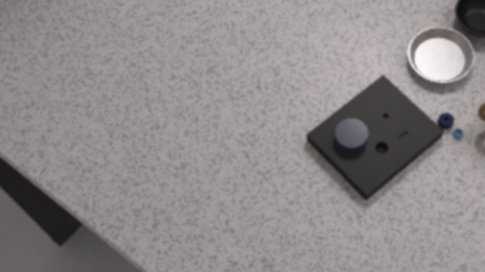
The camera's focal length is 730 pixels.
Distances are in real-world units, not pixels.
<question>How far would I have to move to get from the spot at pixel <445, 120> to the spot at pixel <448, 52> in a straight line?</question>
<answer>roughly 0.11 metres</answer>
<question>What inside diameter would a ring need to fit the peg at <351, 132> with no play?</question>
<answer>roughly 0.04 metres</answer>
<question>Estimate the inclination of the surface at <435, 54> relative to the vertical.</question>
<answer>roughly 90 deg</answer>
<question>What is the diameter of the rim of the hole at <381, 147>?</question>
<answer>roughly 0.02 metres</answer>
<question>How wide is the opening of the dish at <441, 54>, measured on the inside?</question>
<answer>roughly 0.09 metres</answer>
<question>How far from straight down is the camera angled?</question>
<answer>roughly 28 deg</answer>
